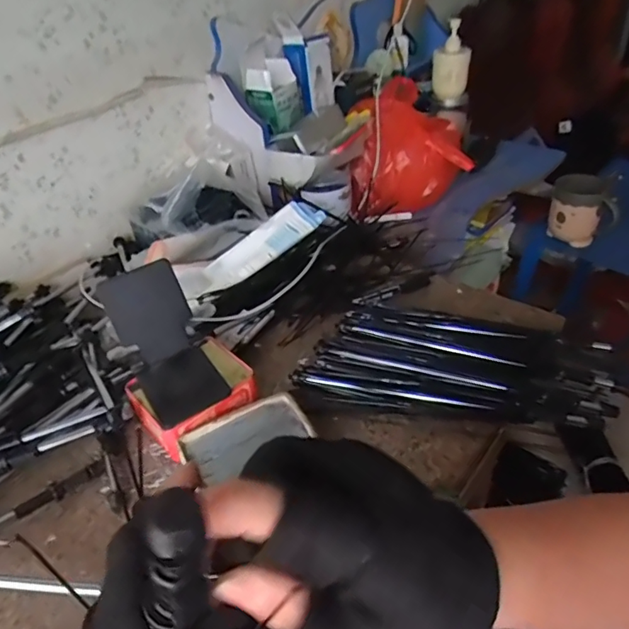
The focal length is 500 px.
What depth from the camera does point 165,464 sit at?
0.540 m

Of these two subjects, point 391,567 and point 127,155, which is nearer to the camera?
point 391,567

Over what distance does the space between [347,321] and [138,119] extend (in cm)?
49.1

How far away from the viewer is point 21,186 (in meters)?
0.709

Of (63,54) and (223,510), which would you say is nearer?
(223,510)

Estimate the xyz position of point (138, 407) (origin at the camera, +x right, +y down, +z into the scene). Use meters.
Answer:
(-0.195, 0.103, 0.554)

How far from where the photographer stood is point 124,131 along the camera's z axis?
2.597 feet

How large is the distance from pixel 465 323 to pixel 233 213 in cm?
38.1

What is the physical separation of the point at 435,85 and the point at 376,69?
14.1 cm

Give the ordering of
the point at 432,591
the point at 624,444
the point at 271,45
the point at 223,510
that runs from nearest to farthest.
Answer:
the point at 223,510 < the point at 432,591 < the point at 271,45 < the point at 624,444

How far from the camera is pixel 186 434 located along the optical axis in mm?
519

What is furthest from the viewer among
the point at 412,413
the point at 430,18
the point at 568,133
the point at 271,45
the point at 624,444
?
the point at 568,133

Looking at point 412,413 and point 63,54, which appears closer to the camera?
point 412,413

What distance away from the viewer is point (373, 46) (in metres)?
1.178

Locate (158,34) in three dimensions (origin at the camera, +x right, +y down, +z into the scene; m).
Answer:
(-0.246, -0.441, 0.768)

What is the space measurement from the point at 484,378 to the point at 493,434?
6.6 centimetres

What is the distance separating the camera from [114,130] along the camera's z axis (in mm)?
781

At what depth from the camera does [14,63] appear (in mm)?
649

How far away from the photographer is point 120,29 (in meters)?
0.724

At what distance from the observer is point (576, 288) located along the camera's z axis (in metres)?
1.405

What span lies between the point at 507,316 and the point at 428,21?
2.954 ft

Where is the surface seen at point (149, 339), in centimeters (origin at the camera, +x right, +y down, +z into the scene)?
(-17.5, 2.6, 52.8)

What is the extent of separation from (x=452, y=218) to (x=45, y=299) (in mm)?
775
